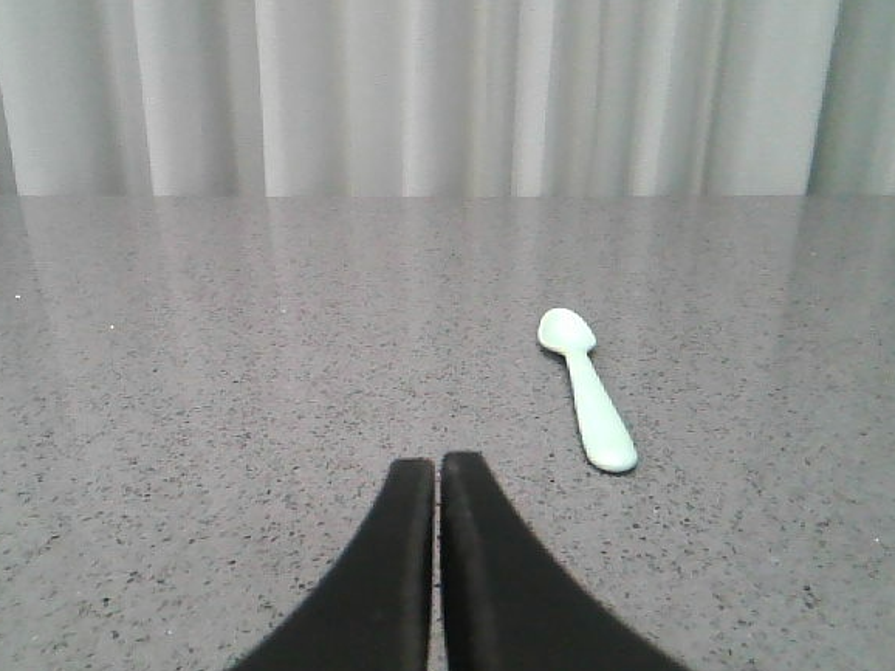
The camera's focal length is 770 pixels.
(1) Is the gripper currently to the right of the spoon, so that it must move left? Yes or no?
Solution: no
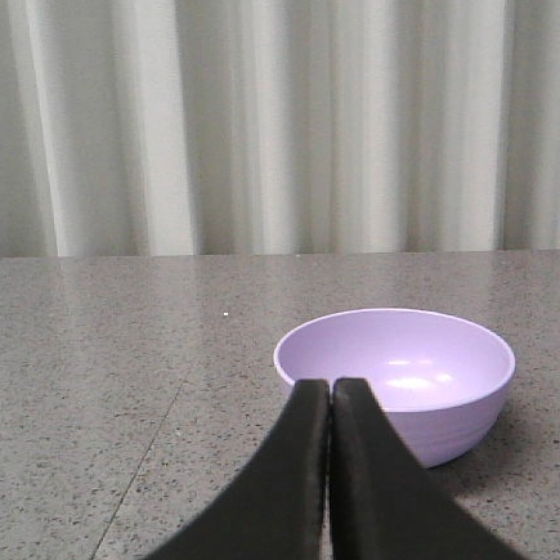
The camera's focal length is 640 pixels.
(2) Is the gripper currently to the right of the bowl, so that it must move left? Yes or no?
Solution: no
